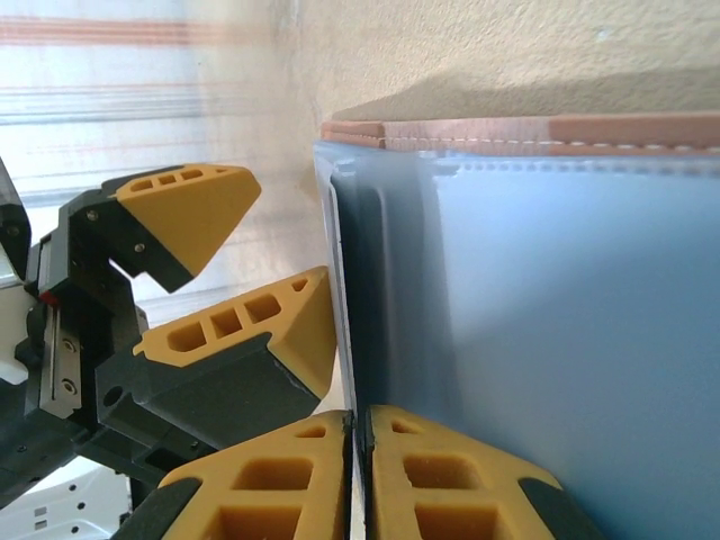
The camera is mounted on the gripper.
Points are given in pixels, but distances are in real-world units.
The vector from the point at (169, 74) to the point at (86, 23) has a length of 12 cm.
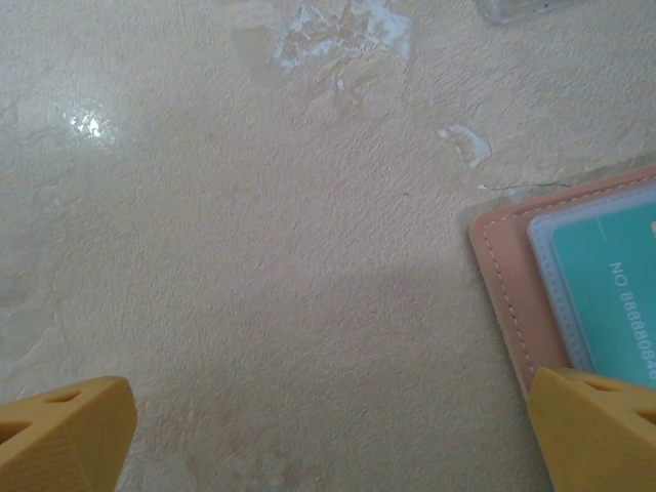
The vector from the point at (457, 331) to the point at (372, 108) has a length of 7 cm.
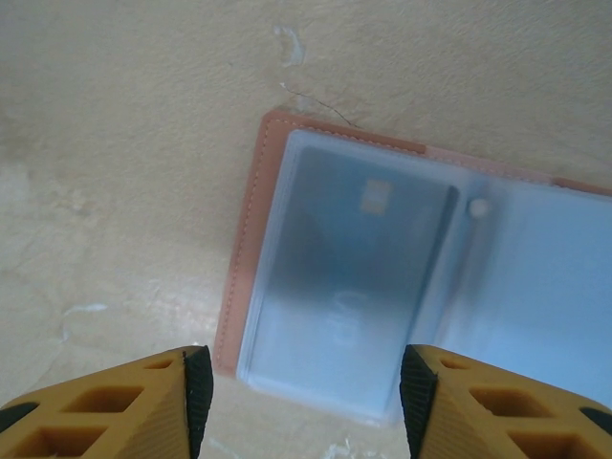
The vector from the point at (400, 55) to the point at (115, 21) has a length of 11 cm.
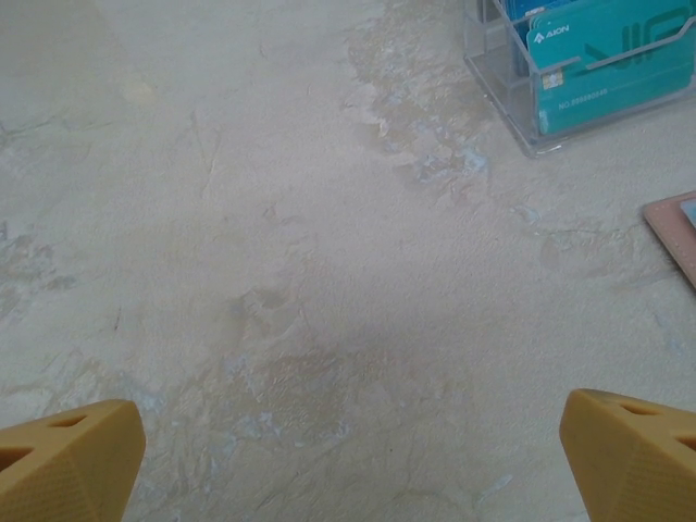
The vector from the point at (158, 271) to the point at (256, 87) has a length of 15 cm.
